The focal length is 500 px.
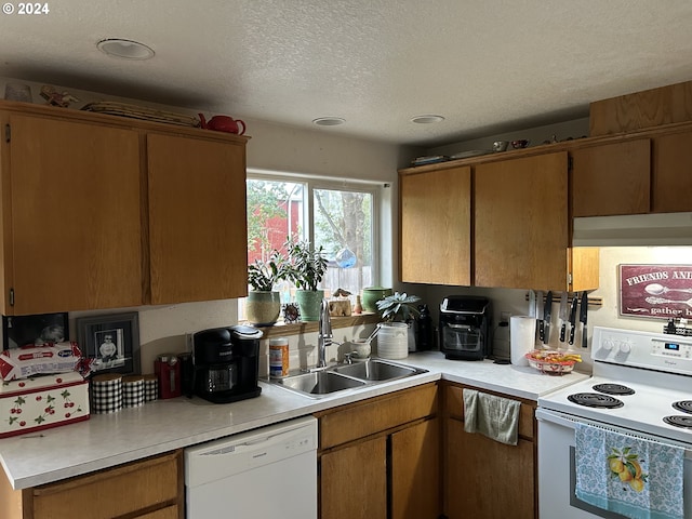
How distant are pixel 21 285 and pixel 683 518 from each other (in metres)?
2.61

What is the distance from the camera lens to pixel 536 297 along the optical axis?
2.99m

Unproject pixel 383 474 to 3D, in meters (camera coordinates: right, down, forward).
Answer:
(0.19, 1.09, 2.55)

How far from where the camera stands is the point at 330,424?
2303mm

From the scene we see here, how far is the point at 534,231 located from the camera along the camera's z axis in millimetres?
2686

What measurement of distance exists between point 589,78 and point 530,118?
2.21 ft

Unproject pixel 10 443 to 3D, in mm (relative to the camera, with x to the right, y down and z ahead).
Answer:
(-1186, 651, 1770)

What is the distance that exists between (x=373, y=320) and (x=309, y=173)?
1.05 meters

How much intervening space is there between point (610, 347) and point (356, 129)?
1849mm

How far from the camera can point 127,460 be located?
1.70 metres

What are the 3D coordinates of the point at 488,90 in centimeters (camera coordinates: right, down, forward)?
(64, -77, 227)

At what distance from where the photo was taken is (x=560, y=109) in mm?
2621

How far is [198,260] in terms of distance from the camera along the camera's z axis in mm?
2246

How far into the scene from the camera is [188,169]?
2.21 metres

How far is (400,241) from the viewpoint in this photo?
3.46m

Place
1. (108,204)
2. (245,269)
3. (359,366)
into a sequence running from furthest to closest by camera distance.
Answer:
(359,366) > (245,269) > (108,204)

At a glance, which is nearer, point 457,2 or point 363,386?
point 457,2

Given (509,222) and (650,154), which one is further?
(509,222)

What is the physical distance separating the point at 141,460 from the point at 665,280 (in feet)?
8.23

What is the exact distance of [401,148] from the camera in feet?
11.5

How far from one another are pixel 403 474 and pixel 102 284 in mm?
1756

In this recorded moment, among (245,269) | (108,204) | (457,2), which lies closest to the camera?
(457,2)

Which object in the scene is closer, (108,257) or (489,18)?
(489,18)
